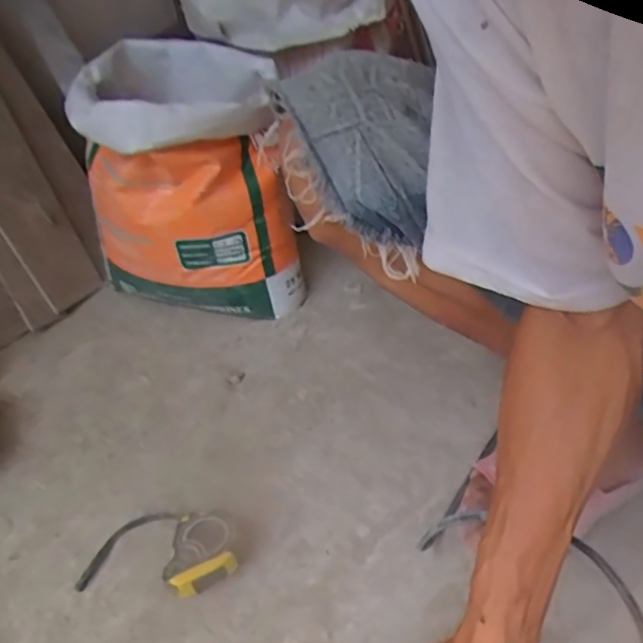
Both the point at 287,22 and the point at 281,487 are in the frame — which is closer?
the point at 281,487

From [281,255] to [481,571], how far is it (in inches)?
19.99

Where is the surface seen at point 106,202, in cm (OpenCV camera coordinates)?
(-28.6, -15.8, 76.0)

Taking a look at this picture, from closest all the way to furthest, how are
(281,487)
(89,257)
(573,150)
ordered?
1. (573,150)
2. (281,487)
3. (89,257)

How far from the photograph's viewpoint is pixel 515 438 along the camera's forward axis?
0.348 metres

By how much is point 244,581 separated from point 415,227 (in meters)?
0.341

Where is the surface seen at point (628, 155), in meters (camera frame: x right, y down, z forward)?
(0.115, -0.062, 0.215)

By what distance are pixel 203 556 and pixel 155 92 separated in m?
0.598

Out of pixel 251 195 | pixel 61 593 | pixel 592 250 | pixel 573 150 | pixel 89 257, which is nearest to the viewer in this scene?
pixel 573 150

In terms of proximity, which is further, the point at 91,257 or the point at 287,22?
the point at 91,257

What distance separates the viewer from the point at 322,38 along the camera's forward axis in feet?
2.374

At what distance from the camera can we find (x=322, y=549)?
0.518 metres

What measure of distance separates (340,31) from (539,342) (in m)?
0.552

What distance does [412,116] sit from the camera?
35.1 centimetres

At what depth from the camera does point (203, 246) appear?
72.4 cm

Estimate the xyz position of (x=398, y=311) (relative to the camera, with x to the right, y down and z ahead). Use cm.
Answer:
(11.2, -1.5, 82.9)

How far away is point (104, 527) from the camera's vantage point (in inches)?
21.89

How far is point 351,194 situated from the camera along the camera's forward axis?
1.172 feet

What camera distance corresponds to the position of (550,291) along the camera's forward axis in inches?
12.39

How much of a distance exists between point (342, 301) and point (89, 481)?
420 mm

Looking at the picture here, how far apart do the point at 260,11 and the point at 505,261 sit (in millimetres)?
560

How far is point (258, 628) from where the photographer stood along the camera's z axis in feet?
1.527

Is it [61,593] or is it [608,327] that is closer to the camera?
[608,327]
